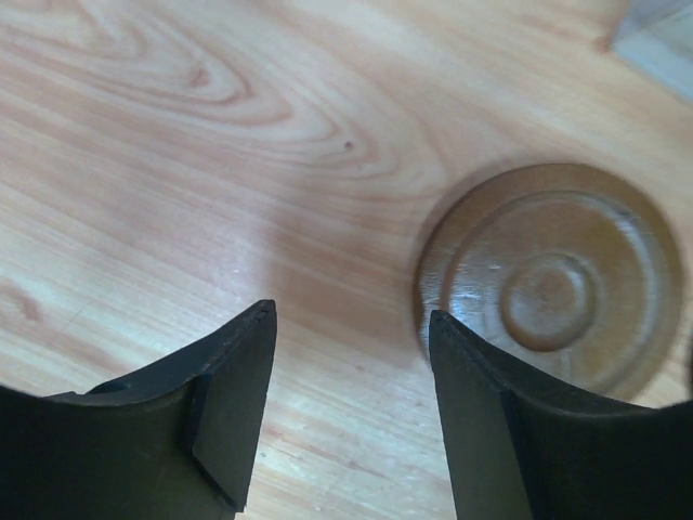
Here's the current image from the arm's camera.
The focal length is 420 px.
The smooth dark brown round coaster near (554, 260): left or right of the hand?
Right.
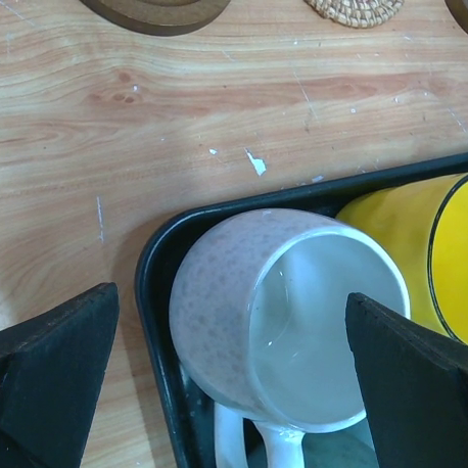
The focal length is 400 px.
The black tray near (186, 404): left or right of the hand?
Left.
